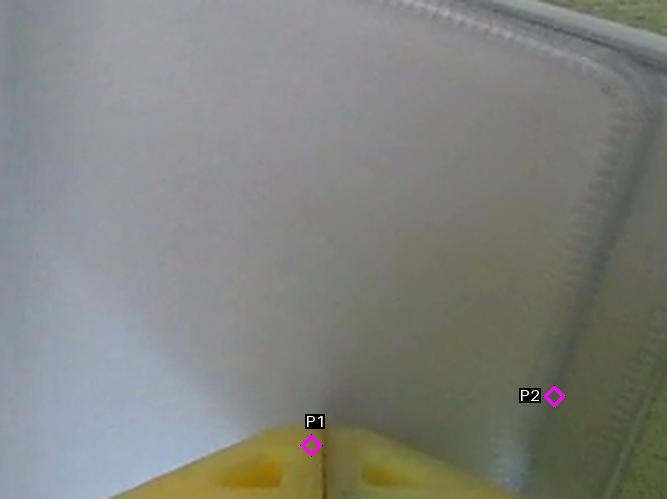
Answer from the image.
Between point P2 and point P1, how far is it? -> 0.9 inches
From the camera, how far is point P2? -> 3.4 inches
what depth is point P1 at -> 3.5 inches
